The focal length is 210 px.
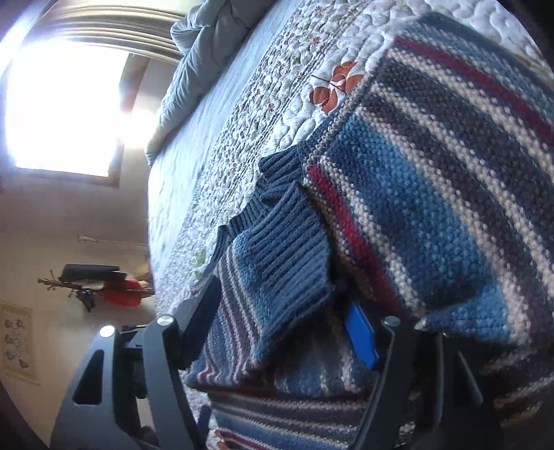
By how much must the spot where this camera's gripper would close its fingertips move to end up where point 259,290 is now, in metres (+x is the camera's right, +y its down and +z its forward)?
(-0.017, 0.016, 0.039)

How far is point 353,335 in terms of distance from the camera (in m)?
0.085

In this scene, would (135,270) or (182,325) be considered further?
(135,270)

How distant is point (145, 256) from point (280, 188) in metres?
2.917

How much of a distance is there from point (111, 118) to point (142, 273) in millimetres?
1763

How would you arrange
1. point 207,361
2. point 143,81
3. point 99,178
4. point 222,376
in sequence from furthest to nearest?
1. point 99,178
2. point 143,81
3. point 207,361
4. point 222,376

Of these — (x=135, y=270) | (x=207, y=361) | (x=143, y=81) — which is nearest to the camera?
(x=207, y=361)

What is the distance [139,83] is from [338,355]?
1930 mm

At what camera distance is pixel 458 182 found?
0.212 feet

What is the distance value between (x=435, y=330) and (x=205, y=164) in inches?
19.47

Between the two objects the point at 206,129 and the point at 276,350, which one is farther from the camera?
the point at 206,129

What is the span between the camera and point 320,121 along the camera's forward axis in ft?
0.542

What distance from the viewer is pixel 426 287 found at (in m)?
0.073

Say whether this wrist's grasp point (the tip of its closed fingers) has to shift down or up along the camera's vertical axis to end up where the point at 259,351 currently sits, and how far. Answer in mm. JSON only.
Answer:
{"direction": "down", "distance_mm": 60}

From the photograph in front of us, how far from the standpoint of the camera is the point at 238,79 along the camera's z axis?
352mm

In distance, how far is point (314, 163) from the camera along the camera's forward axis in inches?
6.06

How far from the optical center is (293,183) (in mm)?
153

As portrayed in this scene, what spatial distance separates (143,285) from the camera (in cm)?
193.7

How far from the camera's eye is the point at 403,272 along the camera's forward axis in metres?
0.087

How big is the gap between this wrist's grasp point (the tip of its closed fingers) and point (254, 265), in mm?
53

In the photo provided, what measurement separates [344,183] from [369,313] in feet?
0.255

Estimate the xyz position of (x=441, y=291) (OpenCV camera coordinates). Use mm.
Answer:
(69, 27, 67)

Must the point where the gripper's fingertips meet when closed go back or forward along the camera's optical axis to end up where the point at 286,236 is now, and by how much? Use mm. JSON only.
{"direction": "forward", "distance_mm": 23}

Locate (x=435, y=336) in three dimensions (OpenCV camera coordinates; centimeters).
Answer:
(6.3, 4.4, 6.0)

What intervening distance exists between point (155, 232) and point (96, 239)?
6.741 ft

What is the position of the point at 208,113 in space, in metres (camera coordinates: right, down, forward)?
(-0.193, -0.313, 0.498)

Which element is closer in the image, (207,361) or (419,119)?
(419,119)
